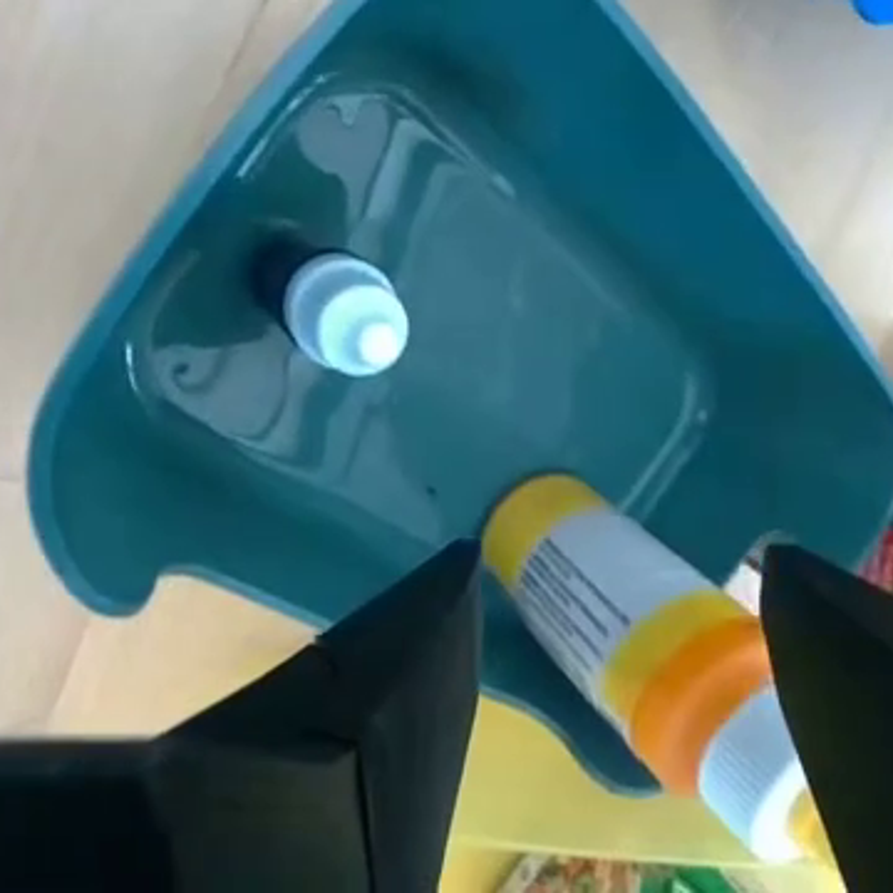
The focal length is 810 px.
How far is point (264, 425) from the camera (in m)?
0.16
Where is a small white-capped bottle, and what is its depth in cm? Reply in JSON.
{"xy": [346, 316], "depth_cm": 11.7}
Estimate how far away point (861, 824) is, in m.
0.08
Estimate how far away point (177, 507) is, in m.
0.13
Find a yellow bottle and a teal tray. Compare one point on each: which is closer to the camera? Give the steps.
Yellow bottle: pixel (621, 631), depth ≈ 15.5 cm
Teal tray: pixel (509, 323), depth ≈ 18.1 cm
Comparison: 15.5 < 18.1
Closer to the camera: yellow bottle
